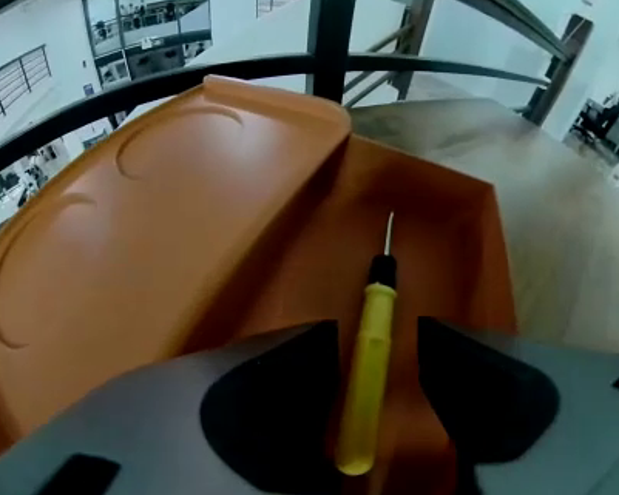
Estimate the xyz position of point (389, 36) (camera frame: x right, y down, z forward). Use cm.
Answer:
(57.6, -182.1, 144.0)

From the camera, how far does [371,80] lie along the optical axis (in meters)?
1.77

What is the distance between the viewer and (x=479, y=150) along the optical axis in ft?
0.81

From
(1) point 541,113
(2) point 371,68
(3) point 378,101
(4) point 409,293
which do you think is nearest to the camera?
(4) point 409,293

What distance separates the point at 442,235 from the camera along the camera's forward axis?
0.513ft

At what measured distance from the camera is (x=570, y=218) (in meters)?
0.17

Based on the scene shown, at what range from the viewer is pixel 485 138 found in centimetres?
26.9

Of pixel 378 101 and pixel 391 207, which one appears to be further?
pixel 378 101

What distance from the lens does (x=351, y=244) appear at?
0.516 ft

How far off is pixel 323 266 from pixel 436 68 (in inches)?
20.81

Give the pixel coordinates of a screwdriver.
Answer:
(366, 370)

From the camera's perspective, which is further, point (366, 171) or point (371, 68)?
point (371, 68)

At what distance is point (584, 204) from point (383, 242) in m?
0.33

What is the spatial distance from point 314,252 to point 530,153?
390mm

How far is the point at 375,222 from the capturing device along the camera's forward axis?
0.17m

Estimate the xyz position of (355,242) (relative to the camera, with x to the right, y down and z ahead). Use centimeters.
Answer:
(3.1, -0.3, 15.8)

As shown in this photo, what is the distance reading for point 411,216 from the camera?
0.17m

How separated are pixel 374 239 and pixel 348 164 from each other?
0.187 feet
